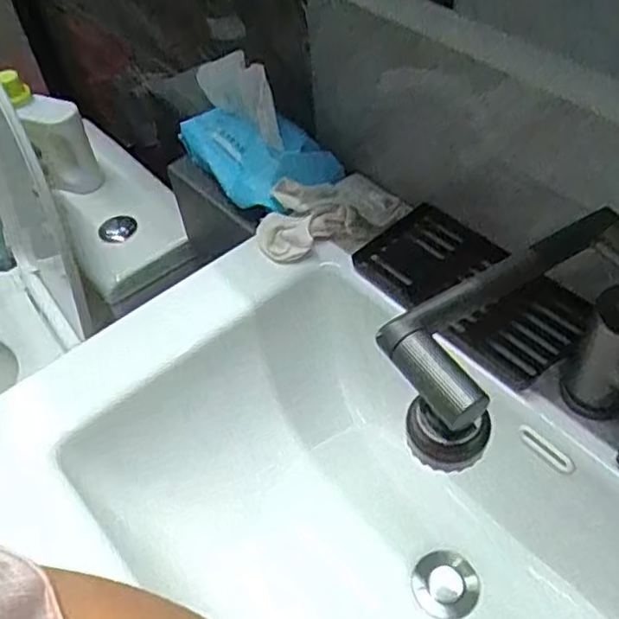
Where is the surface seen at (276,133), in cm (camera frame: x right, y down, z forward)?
(-3.5, -18.7, 70.4)

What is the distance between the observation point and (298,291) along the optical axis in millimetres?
636

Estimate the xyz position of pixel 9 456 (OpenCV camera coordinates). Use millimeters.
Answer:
(-251, 124, 555)

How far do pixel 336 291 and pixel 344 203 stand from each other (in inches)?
3.61

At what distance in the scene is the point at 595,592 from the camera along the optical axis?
0.608 m

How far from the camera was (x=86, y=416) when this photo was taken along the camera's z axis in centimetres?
58.0

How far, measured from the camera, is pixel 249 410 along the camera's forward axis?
649mm

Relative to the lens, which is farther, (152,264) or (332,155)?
(152,264)

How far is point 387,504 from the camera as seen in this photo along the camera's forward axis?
2.235ft

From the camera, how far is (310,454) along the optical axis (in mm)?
676

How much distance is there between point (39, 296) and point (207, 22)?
0.589 metres

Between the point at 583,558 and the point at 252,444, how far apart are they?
0.330 metres

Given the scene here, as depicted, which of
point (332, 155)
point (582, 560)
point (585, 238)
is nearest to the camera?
point (585, 238)

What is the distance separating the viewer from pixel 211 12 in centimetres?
107.1

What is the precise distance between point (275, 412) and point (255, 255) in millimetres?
159

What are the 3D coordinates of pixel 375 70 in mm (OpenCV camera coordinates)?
(65, -236, 652)

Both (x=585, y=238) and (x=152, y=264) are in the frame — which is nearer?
(x=585, y=238)

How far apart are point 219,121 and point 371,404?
36.5 centimetres

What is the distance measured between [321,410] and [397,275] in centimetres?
15.7

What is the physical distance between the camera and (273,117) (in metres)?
0.698

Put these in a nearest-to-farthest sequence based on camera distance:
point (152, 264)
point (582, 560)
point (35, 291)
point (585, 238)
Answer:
point (585, 238), point (582, 560), point (152, 264), point (35, 291)

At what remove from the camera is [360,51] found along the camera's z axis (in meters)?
0.642
